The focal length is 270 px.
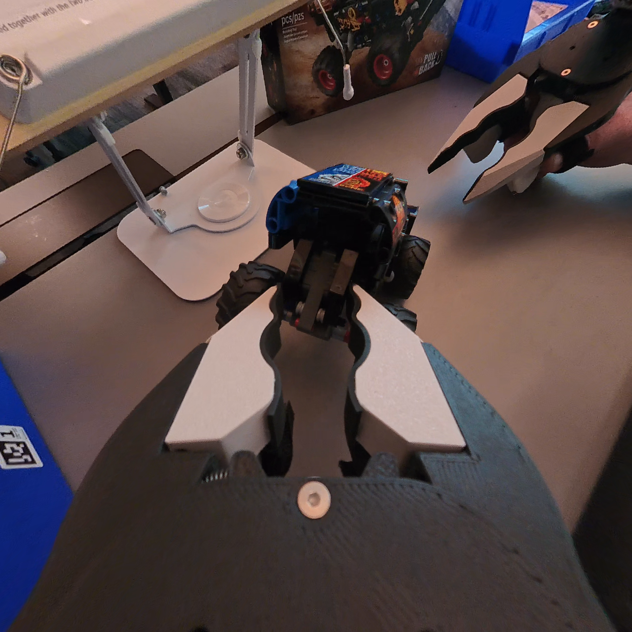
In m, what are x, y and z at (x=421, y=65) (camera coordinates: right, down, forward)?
(0.158, -0.373, 0.395)

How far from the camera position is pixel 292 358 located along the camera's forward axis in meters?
0.241

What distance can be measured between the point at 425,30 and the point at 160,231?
0.439 m

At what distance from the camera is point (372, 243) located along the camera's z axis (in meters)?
0.133

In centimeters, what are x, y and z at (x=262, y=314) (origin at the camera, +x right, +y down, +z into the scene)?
(-2.2, -0.1, 10.8)

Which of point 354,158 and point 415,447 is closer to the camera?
point 415,447

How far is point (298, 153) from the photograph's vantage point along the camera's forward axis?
0.361 metres

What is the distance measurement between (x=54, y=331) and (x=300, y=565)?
34.1 cm

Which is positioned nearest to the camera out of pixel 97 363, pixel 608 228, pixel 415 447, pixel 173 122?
pixel 415 447

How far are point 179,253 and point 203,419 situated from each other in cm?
27.4

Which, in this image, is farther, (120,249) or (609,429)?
(120,249)

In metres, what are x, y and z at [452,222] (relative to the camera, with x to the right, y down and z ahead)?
(0.153, -0.106, 0.299)

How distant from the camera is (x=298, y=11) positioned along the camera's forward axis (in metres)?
0.292

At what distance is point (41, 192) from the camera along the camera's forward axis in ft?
1.153

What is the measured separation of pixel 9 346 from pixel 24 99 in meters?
0.247

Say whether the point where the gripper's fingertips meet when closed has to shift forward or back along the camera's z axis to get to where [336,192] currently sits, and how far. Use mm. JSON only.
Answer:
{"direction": "back", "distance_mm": 30}

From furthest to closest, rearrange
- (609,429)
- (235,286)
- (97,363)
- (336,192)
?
(97,363), (609,429), (235,286), (336,192)

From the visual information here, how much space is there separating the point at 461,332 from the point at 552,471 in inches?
4.65

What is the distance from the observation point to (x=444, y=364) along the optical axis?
0.084 meters

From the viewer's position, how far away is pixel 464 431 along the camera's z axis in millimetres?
65

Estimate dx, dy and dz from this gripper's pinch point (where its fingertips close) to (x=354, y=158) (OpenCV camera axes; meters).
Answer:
(0.051, -0.194, 0.200)

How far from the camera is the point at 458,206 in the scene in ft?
1.010

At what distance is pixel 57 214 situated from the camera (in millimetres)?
333

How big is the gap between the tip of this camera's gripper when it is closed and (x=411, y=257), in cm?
10.6

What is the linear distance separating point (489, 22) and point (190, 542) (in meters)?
0.602

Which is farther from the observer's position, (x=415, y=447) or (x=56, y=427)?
(x=56, y=427)

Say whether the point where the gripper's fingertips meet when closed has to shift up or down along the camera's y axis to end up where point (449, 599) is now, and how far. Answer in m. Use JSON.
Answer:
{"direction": "down", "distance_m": 0.057}
